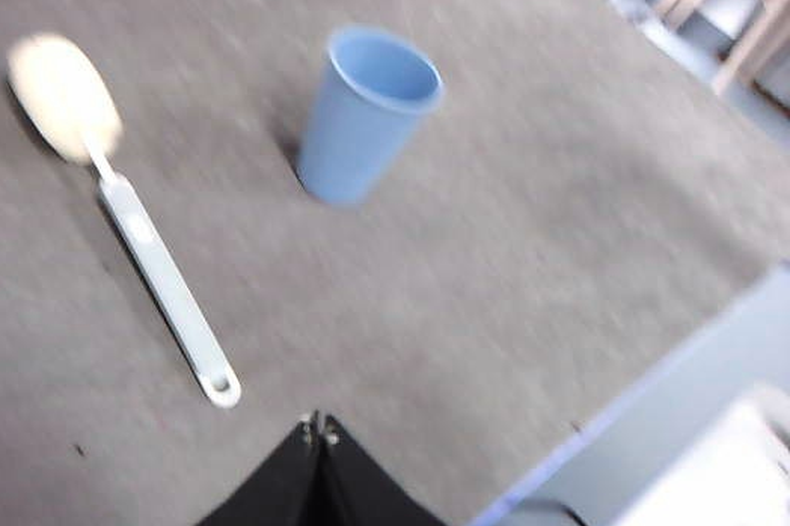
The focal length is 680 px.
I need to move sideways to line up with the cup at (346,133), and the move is 1.8 centimeters right.
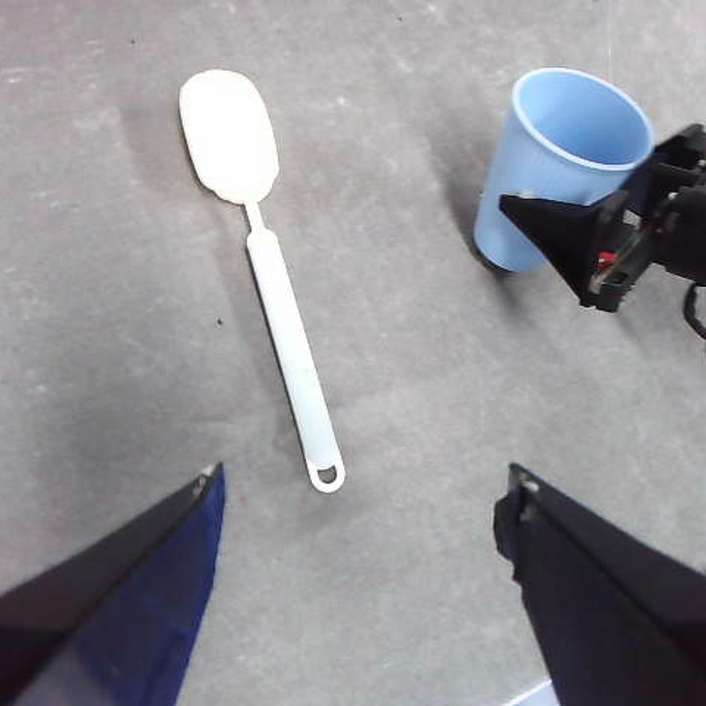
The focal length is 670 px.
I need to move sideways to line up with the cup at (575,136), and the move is 13.1 centimeters right.
